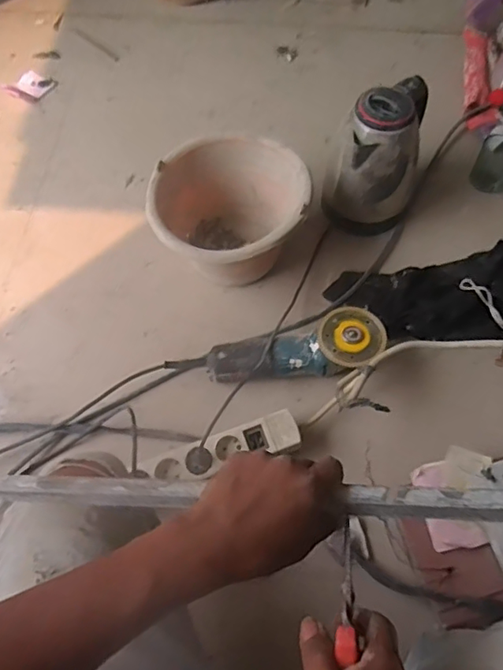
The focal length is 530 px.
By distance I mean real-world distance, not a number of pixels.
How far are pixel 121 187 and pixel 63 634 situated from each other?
0.871 m

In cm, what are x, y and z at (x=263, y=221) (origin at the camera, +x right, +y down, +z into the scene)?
(2.2, -20.4, 94.8)

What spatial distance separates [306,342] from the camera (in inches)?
31.94

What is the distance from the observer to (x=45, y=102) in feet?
3.718

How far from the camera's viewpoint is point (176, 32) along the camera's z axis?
1.229 m

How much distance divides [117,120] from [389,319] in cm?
70.3

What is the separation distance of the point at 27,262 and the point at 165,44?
24.90 inches

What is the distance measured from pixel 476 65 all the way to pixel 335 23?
1.137 ft

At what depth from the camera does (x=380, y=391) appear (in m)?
0.829

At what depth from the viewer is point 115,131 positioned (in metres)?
1.093

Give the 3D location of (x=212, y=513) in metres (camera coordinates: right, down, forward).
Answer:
(-0.027, 0.123, 0.365)

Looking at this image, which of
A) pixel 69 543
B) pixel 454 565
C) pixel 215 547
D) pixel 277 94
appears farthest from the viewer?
pixel 277 94

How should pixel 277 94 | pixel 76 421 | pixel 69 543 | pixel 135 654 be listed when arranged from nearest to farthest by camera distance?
pixel 135 654 → pixel 69 543 → pixel 76 421 → pixel 277 94

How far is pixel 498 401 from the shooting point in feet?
2.744

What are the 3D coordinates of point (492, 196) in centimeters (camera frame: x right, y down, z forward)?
(44.3, -25.5, 97.6)

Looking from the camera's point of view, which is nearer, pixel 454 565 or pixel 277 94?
pixel 454 565

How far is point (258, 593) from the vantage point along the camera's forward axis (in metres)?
0.701

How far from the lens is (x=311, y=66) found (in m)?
1.168

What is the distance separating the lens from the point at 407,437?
0.813m

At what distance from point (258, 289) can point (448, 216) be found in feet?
1.252

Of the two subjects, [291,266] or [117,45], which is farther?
[117,45]

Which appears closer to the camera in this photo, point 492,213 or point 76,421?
point 76,421

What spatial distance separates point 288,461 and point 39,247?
2.475 feet
